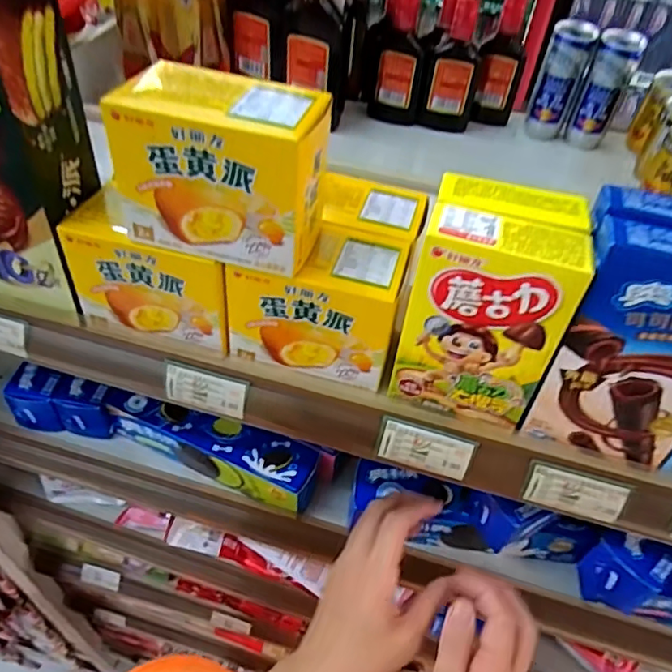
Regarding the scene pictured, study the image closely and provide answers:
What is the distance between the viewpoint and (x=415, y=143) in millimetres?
786

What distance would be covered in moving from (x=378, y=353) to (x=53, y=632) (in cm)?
84.1

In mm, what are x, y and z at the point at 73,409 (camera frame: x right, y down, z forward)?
(-251, 70, 536)

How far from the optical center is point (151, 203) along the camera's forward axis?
321mm

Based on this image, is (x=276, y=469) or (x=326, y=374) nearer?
(x=326, y=374)

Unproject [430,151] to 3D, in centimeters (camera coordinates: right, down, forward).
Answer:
(13.4, -26.0, 79.2)

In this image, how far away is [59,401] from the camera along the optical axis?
1.744 feet

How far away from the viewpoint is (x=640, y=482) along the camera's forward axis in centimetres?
35.5

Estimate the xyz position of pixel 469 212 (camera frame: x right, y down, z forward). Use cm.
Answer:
(7.3, -6.7, 30.5)

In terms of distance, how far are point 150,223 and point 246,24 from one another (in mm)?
498

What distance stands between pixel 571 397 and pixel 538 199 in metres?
0.12

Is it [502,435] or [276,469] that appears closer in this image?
[502,435]

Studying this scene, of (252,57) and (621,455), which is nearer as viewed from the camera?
(621,455)

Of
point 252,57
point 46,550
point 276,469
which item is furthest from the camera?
point 46,550

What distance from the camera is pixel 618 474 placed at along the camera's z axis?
360 millimetres

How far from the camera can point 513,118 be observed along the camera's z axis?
0.77 meters

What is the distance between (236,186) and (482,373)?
17.9 centimetres

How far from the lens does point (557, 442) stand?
0.36m

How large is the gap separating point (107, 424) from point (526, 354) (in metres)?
0.42

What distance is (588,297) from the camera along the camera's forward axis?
11.51 inches

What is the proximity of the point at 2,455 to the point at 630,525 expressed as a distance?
0.62 meters

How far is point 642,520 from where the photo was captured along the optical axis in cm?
35.9

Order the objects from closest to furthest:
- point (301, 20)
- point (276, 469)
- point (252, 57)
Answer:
point (276, 469)
point (301, 20)
point (252, 57)
